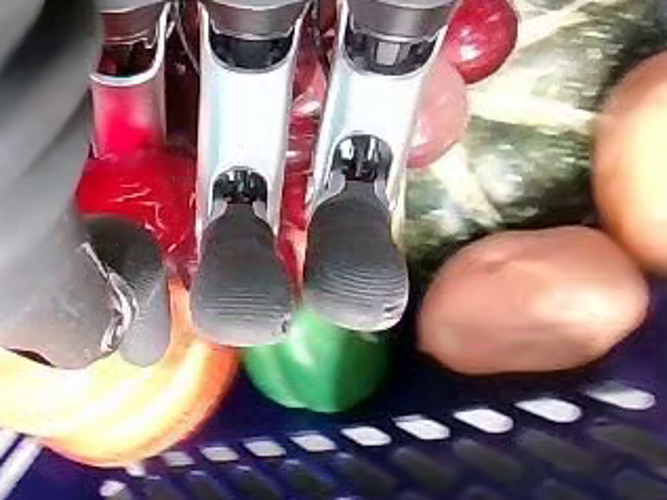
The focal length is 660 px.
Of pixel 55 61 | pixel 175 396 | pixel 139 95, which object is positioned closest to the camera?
pixel 55 61

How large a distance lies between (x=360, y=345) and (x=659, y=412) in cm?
12.9

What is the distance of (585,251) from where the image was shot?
0.332m

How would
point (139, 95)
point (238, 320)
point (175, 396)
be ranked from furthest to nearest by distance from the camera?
point (175, 396), point (139, 95), point (238, 320)

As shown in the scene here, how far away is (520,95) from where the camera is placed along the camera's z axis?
0.337 m

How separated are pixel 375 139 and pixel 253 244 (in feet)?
0.097

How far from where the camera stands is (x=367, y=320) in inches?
4.44

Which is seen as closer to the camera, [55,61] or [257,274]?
[55,61]

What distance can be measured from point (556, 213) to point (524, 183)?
0.020 m

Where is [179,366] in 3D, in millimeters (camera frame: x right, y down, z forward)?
(-70, 53, 300)

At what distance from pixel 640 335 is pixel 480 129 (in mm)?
116

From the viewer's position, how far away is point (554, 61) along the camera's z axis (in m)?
0.332

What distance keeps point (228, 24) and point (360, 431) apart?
0.907 feet

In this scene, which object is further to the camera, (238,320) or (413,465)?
(413,465)

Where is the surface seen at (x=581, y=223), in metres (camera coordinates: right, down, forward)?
(0.111, -0.009, 0.349)

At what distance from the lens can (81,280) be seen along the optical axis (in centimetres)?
8.4

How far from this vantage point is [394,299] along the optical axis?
113 mm

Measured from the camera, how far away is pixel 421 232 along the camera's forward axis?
35.8 centimetres

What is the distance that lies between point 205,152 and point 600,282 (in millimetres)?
244

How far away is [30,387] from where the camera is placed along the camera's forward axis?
0.887 ft

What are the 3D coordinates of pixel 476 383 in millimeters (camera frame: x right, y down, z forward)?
(71, 68, 354)

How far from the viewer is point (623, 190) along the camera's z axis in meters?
0.325

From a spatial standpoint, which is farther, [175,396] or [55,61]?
[175,396]
